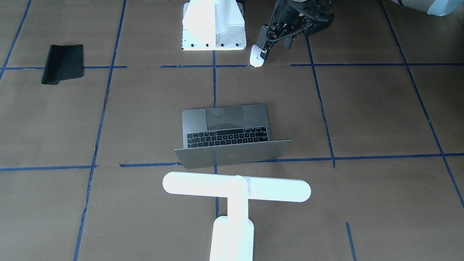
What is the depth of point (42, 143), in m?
0.840
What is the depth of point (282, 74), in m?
0.999
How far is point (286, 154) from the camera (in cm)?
85.9
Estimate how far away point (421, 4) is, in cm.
72.0
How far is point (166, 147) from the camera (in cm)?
85.0
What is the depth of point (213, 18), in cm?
94.5
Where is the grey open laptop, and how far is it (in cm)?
(203, 141), 85.2 cm
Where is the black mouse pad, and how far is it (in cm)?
(63, 62), 97.0 cm
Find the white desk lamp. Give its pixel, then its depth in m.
(232, 238), 0.422 m
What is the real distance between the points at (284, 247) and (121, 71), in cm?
84.9
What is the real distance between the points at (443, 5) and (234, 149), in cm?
67.8
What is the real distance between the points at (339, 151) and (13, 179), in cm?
106.3
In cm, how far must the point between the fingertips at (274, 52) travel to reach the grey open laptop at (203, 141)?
36.8
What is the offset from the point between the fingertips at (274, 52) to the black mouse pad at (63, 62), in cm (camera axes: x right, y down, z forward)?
-77.5, -4.6, 26.5
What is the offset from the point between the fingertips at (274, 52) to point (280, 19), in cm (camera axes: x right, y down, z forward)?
-0.7, -4.1, -11.7
